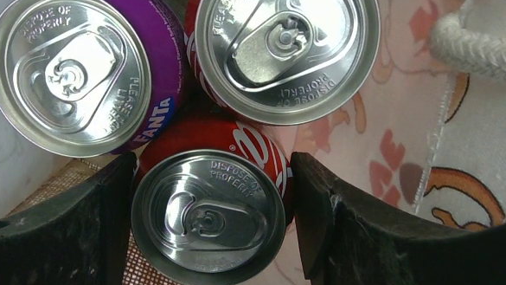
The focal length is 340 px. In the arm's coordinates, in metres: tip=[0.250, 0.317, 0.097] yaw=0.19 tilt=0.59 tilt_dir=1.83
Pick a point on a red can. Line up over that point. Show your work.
Red can: pixel (213, 209)
Going straight down, the gripper lands at: (215, 157)
Error right in the picture ~ 0.002 m
Error up in the picture ~ 0.002 m
Picture right, in the arm's axes = (cos(yaw), sin(yaw)) = (cos(0.19), sin(0.19)) = (0.982, 0.189)
Picture up, in the arm's axes = (-sin(yaw), cos(yaw)) = (-0.189, 0.982)
Move = error right * picture right + error up * picture up = 0.002 * (0.982, 0.189) + 0.002 * (-0.189, 0.982) = (0.002, 0.002) m
New position = tip + move = (0.250, 0.317) + (0.002, 0.002) = (0.252, 0.319) m
Length of the move = sqrt(0.002**2 + 0.002**2) = 0.003 m
Already lined up (within 0.02 m)? 0.003 < 0.02, so yes
